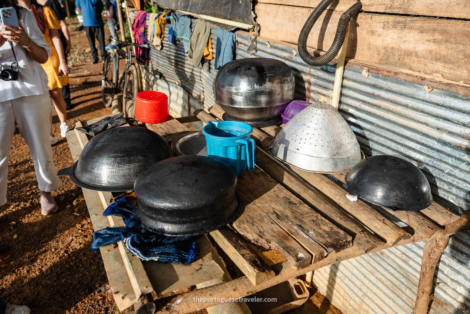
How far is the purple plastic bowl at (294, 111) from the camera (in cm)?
283.2
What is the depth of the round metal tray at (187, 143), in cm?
261.5
